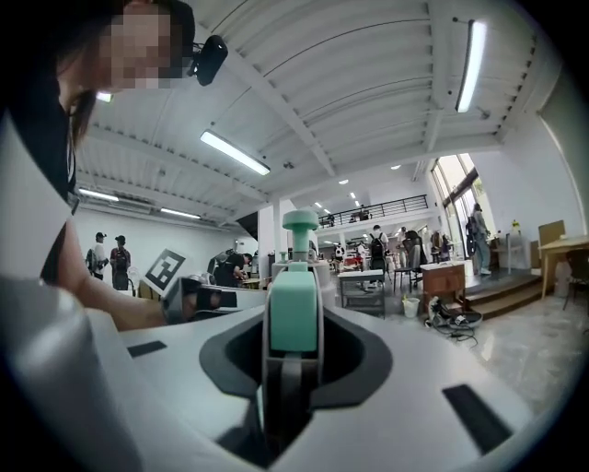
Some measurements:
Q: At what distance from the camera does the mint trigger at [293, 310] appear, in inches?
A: 2.8 in
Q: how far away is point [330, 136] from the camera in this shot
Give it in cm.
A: 188.3 cm
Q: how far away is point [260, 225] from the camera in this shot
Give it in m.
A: 3.985 m
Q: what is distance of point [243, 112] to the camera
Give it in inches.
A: 52.8 in
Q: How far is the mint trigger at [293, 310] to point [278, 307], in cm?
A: 0.8 cm
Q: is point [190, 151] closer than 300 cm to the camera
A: yes
